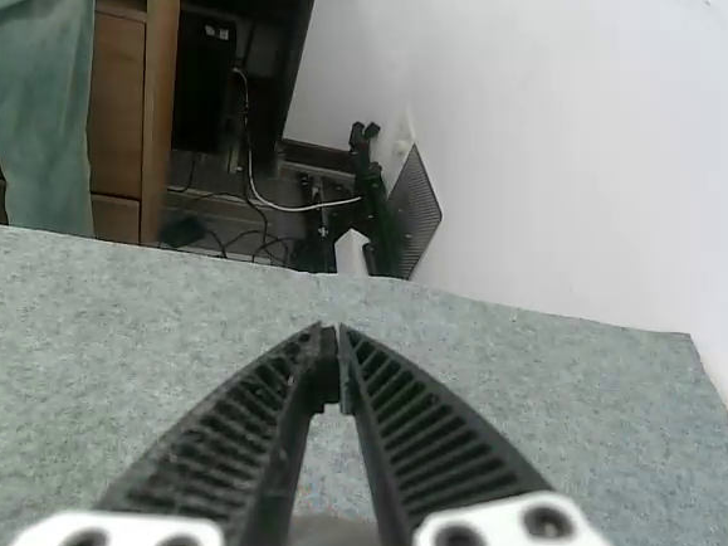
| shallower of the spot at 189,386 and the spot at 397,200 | spot at 189,386 |
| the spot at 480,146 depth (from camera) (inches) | 41.6 |
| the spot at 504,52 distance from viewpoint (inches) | 39.7 |
